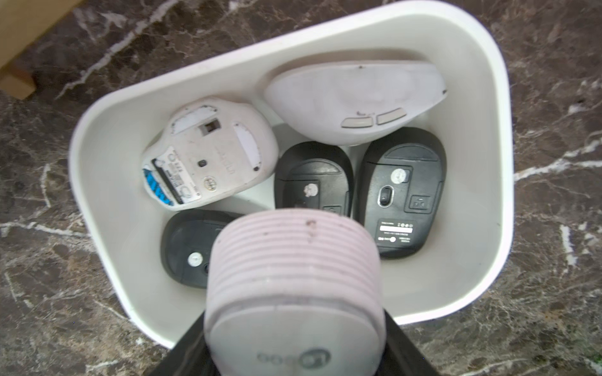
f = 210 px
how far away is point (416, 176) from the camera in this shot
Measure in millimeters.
It's about 148mm away.
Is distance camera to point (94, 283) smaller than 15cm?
No
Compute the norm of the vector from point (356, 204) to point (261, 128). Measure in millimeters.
Roughly 88mm.
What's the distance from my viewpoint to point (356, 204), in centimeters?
It's roughly 16.6cm from the lens.
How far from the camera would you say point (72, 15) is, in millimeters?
Estimated at 162mm.
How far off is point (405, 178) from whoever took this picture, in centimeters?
It's 14.9cm away.
